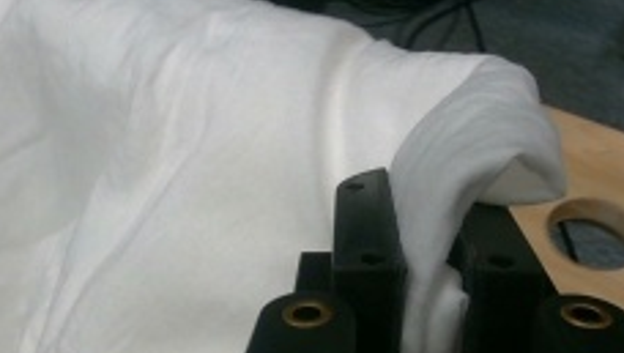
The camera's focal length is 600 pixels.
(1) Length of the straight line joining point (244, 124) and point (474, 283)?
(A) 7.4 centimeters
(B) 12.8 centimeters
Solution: (A)
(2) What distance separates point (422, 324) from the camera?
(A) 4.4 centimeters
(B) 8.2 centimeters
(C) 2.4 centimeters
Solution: (B)
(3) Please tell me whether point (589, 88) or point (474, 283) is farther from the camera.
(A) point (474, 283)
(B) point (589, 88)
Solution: (B)
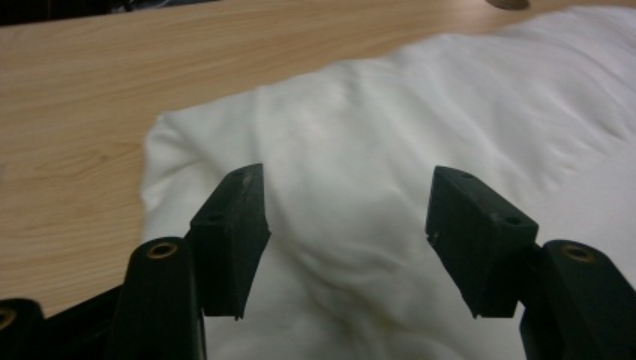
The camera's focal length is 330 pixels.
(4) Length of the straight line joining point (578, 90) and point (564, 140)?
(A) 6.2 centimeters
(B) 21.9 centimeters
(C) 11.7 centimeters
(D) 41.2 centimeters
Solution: (A)
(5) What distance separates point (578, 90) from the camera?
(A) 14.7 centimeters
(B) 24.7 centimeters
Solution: (B)
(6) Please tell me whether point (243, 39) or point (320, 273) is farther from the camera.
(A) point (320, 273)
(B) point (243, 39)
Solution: (B)
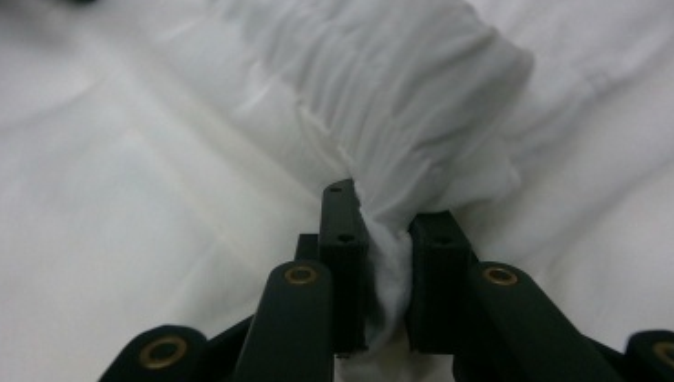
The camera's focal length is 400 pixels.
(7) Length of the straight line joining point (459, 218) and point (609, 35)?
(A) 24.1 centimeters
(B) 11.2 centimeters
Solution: (B)
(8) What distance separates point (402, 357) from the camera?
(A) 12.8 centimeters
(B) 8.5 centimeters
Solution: (B)
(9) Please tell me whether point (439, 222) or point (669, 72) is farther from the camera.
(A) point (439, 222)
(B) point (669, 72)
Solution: (B)
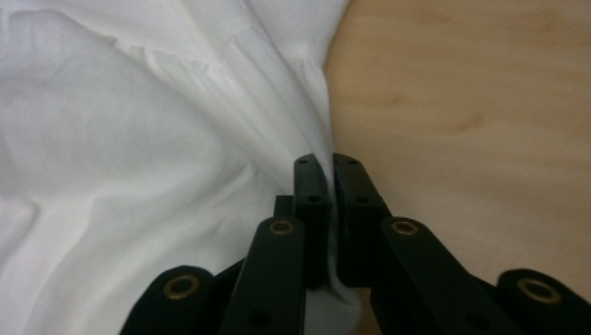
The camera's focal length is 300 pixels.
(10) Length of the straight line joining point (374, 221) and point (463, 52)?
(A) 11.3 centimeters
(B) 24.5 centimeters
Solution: (A)
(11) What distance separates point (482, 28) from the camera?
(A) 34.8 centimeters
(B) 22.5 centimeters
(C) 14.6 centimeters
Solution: (C)
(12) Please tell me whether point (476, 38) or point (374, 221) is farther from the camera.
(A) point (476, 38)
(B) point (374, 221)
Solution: (A)
